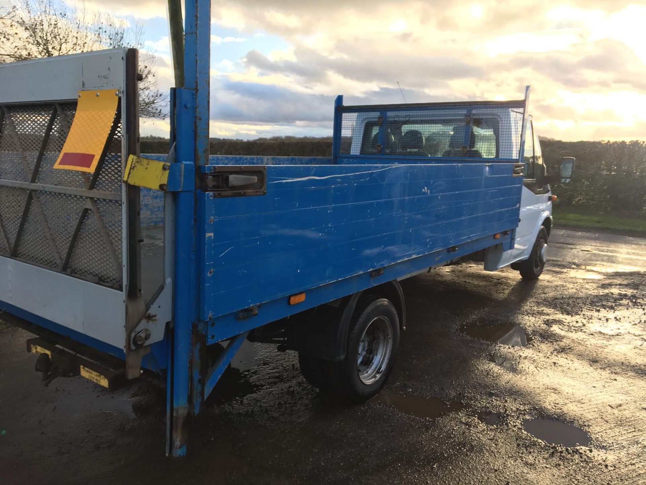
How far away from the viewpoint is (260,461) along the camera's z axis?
9.60 ft

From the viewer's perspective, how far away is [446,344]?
4918 mm

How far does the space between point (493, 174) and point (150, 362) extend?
3.90 meters

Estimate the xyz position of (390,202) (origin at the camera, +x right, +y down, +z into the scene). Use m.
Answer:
(0.48, -0.29, 3.38)

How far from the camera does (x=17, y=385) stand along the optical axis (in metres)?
3.73

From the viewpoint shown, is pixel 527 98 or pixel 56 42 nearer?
pixel 527 98

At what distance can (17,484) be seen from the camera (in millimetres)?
2654

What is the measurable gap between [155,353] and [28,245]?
1.15 meters

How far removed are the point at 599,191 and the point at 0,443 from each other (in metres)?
17.8

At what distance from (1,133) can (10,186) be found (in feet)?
1.08

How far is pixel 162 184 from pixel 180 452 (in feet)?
4.50

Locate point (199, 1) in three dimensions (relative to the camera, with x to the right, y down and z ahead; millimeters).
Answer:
(-573, -1118, 2201)

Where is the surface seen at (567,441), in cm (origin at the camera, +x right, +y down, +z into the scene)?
(170, 138, 330)

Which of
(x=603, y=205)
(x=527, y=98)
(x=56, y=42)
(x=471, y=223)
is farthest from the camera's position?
(x=603, y=205)

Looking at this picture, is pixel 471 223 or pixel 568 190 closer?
pixel 471 223

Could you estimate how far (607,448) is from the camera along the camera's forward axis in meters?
3.24

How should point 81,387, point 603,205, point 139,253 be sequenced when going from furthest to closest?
point 603,205 → point 81,387 → point 139,253

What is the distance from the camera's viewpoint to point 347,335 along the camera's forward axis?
3279 millimetres

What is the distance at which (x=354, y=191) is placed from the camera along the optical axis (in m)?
3.03

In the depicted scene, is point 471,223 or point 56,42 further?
point 56,42

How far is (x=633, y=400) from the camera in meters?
3.93

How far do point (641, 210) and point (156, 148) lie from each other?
52.9 feet

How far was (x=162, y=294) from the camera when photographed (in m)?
2.22
